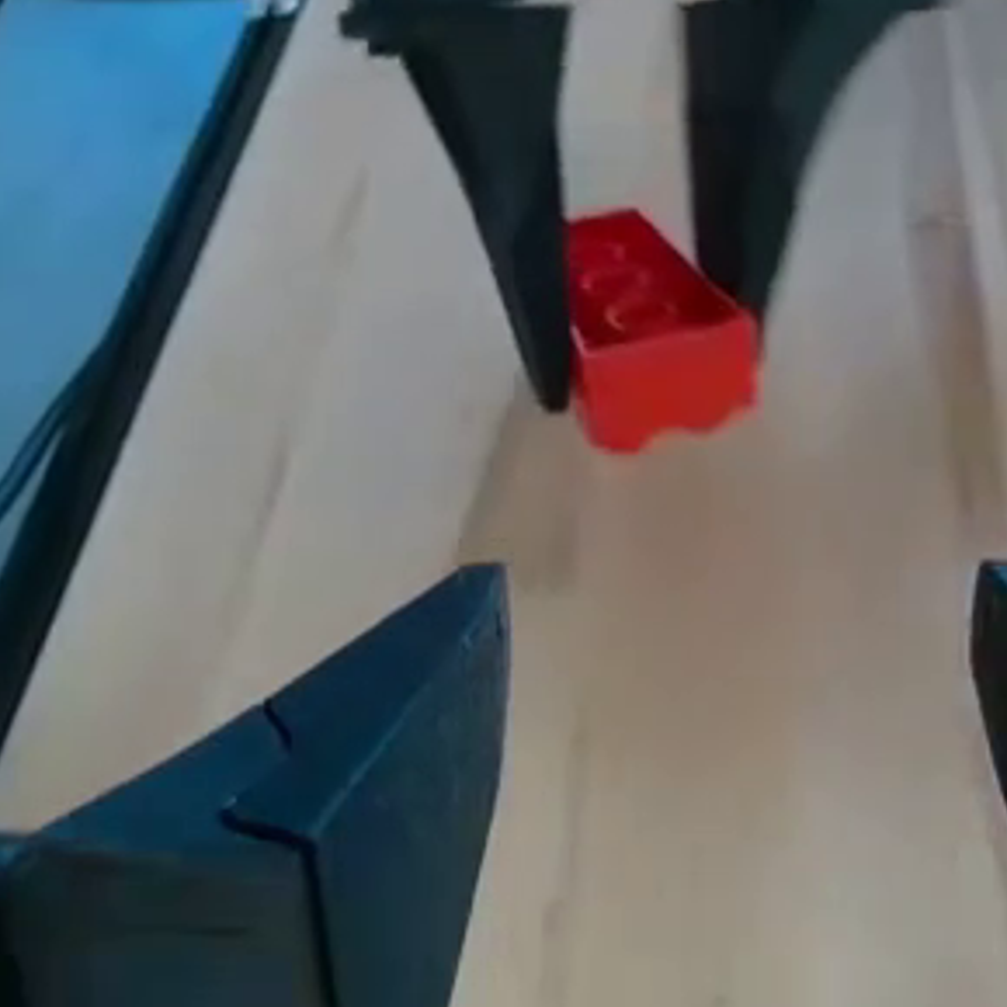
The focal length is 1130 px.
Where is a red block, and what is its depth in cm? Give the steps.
Location: (661, 328)
Opposite edges: (657, 232), (669, 430)
Size in the image = sqrt((669 - 657)^2 + (430 - 232)^2) = 198 px
True size: about 3.9 cm
Distance from the camera = focal length * true size / size in the image = 1130 * 3.9 / 198 = 22.3 cm
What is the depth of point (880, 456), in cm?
25.0
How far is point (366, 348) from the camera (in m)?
0.30
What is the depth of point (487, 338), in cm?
29.6
